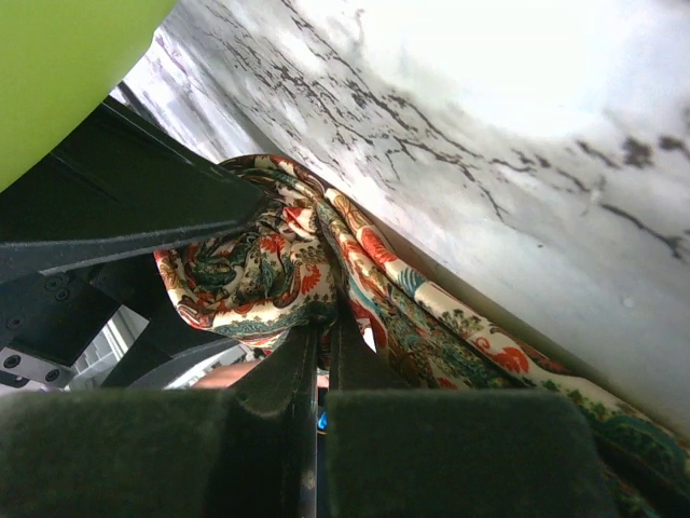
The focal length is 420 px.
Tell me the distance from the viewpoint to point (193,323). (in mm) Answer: 128 mm
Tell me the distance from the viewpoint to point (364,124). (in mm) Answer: 74 mm
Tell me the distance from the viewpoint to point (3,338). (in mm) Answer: 152 mm
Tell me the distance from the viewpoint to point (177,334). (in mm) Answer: 192 mm
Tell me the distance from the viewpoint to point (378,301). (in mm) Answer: 101 mm
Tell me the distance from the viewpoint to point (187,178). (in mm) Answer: 117 mm
